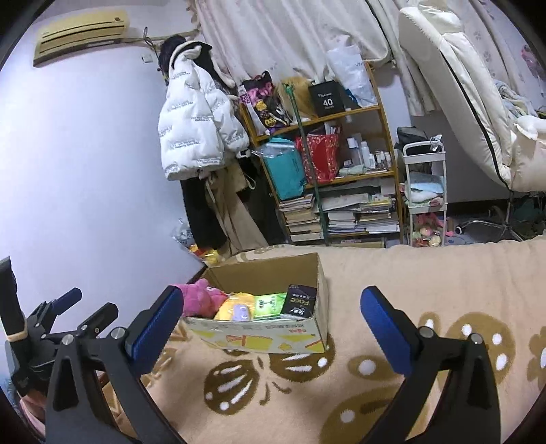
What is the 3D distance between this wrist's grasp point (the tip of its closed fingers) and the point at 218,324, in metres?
0.22

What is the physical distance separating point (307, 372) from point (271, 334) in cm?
9.3

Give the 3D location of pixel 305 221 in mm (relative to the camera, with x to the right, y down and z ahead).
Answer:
(192, -28, 1192)

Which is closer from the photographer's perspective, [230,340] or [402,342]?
[402,342]

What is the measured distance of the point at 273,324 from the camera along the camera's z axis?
0.27 meters

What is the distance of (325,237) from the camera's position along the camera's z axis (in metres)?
1.15

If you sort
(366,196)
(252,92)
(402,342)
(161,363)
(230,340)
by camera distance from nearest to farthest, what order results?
(402,342) → (230,340) → (161,363) → (252,92) → (366,196)

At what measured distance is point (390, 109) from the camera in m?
0.92

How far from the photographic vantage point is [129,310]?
0.96 metres

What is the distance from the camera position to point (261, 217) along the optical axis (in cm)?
129.3

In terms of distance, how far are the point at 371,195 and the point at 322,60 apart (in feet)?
2.54

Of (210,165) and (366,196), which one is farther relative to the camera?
(366,196)

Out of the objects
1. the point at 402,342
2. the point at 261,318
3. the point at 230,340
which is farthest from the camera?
the point at 230,340

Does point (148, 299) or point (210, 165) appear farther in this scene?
point (148, 299)

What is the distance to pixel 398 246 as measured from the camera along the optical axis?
1.510 feet

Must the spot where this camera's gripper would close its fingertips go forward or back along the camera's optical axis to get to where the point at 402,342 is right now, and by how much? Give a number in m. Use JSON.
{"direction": "back", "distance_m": 0.068}

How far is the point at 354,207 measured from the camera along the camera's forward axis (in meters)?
1.07

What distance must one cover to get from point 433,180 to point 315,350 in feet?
3.07

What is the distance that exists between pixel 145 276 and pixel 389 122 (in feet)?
5.55

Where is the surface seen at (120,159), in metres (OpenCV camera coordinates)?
(-0.888, -0.393, 0.956)

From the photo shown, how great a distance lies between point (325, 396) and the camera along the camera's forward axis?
0.23m

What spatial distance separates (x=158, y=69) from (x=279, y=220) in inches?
52.87

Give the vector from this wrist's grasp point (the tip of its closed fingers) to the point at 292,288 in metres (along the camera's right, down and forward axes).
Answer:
(0.030, 0.057, 0.181)

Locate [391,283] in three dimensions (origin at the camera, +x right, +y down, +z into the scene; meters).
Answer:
(0.242, 0.116, 0.369)

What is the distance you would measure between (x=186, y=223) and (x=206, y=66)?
99.6 cm

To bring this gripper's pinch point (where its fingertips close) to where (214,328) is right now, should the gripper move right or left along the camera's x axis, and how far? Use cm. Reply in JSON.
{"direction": "left", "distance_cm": 9.8}

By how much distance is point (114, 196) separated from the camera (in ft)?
3.08
